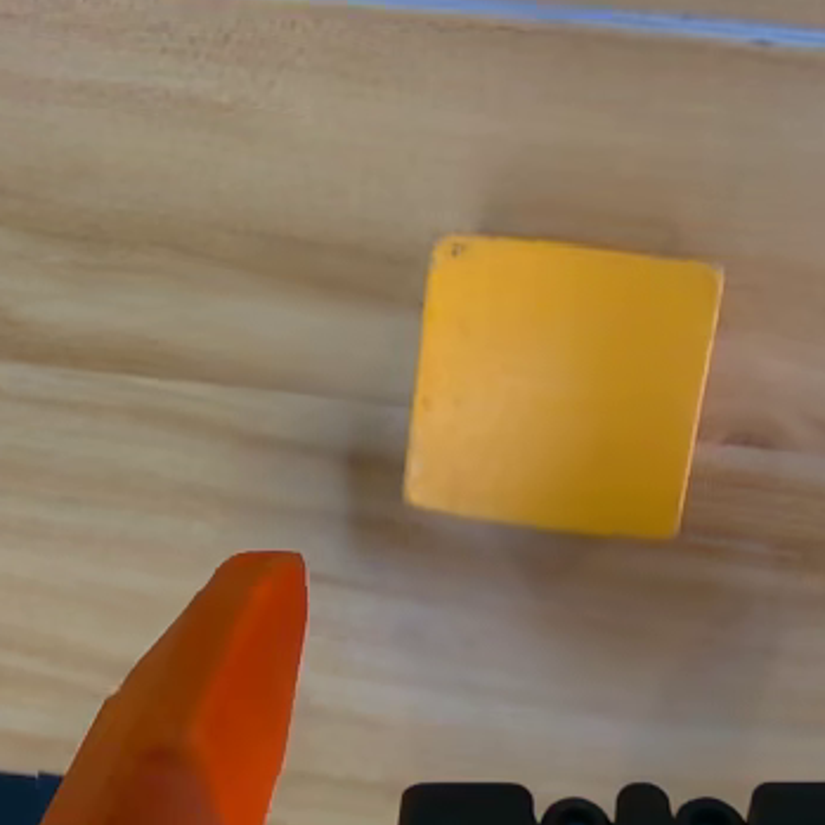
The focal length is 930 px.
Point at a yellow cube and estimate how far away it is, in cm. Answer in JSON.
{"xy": [561, 386], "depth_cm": 12.5}
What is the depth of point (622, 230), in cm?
15.7
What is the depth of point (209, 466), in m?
0.17
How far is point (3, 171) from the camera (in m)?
0.16
